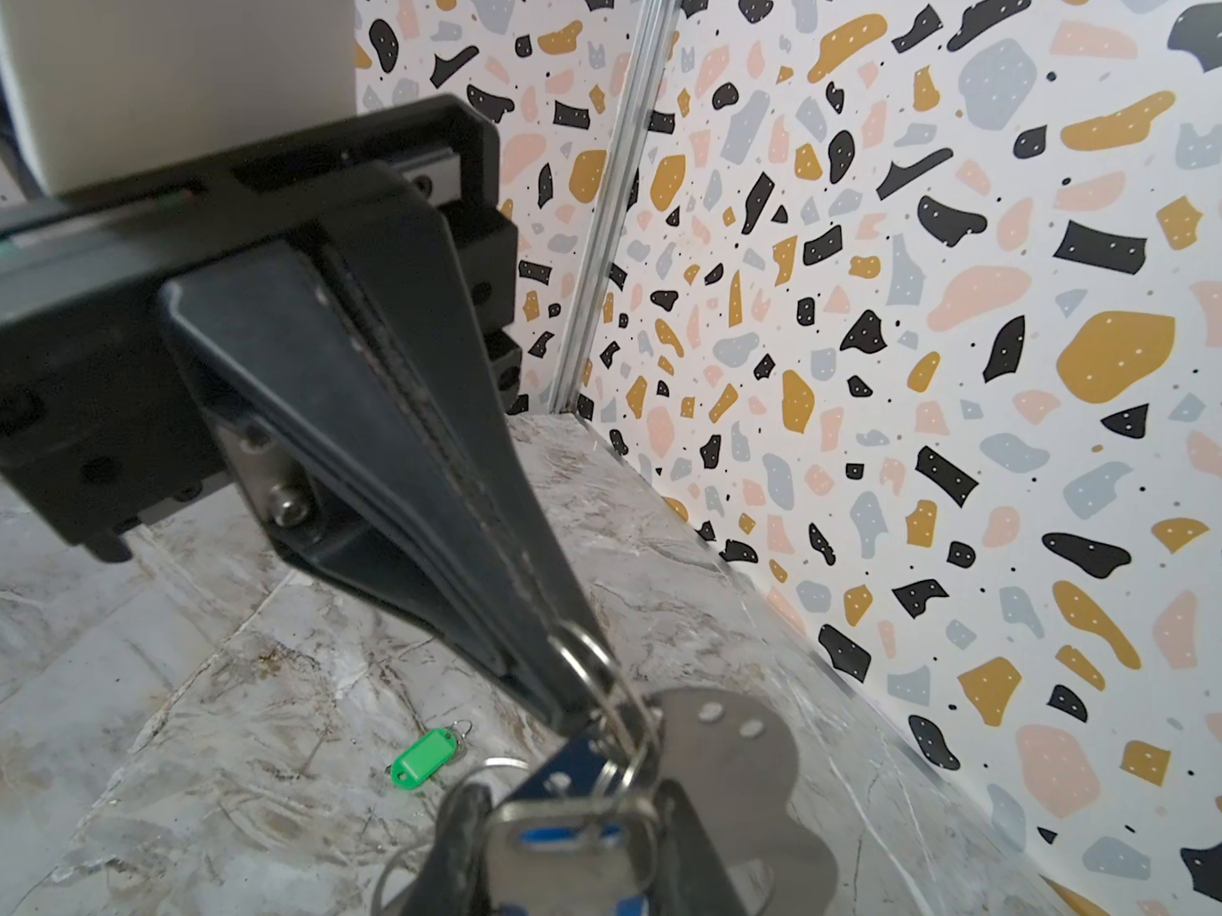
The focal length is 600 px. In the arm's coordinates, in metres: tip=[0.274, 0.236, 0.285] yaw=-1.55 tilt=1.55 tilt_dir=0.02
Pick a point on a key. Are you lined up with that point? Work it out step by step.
Key: pixel (569, 851)
Where the gripper would land if lowered vertically: (562, 811)
Error right in the image ≈ -0.003 m
Error up in the image ≈ -0.014 m
Image right, in the arm's axes = (cos(yaw), sin(yaw)) = (cos(-1.55), sin(-1.55)) = (0.021, -1.000)
Image up, in the arm's axes = (-sin(yaw), cos(yaw)) = (1.000, 0.021)
Move = error right × image right + error up × image up = -0.003 × (0.021, -1.000) + (-0.014) × (1.000, 0.021) = (-0.014, 0.003) m
Target = tip + move = (0.274, 0.236) + (-0.014, 0.003) = (0.260, 0.239) m
Distance to move = √((-0.014)² + 0.003²) = 0.014 m
Lined up (within 0.02 m)? 0.014 < 0.02, so yes
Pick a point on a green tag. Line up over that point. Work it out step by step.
Green tag: pixel (433, 752)
Where the gripper would land if lowered vertically: (562, 811)
Error right in the image ≈ -0.017 m
Error up in the image ≈ 0.211 m
Image right, in the arm's axes = (cos(yaw), sin(yaw)) = (cos(-1.55), sin(-1.55)) = (0.021, -1.000)
Image up, in the arm's axes = (-sin(yaw), cos(yaw)) = (1.000, 0.021)
Move = error right × image right + error up × image up = -0.017 × (0.021, -1.000) + 0.211 × (1.000, 0.021) = (0.211, 0.021) m
Target = tip + move = (0.274, 0.236) + (0.211, 0.021) = (0.485, 0.257) m
Distance to move = √(0.211² + 0.021²) = 0.212 m
Lined up already (within 0.02 m)? 0.212 ≥ 0.02, so no
